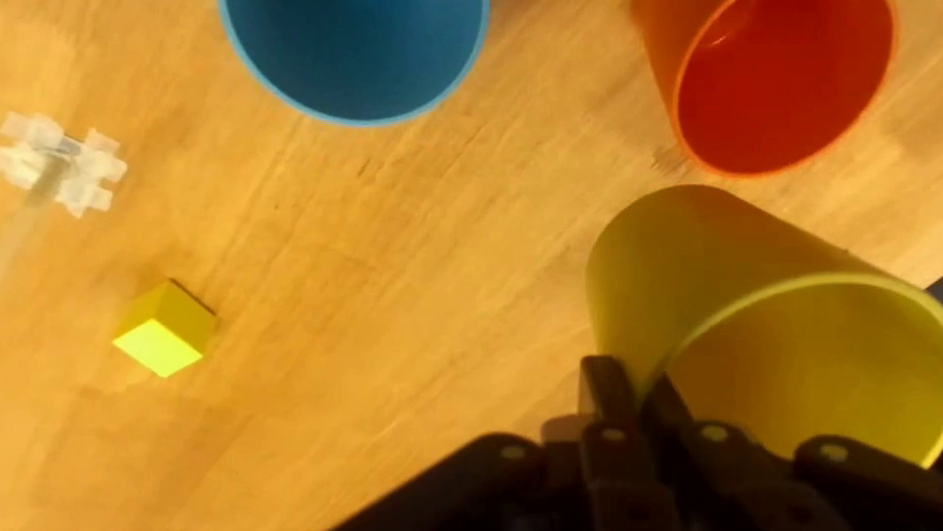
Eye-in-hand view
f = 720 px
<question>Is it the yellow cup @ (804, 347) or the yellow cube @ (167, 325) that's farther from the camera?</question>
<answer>The yellow cube.</answer>
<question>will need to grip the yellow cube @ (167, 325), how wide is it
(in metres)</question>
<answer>Roughly 0.044 m.</answer>
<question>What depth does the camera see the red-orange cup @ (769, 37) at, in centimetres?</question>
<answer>Roughly 29.1 cm.</answer>
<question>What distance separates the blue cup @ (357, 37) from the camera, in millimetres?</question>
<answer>Roughly 264 mm.</answer>
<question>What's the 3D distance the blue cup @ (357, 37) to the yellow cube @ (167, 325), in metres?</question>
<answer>Roughly 0.183 m.</answer>
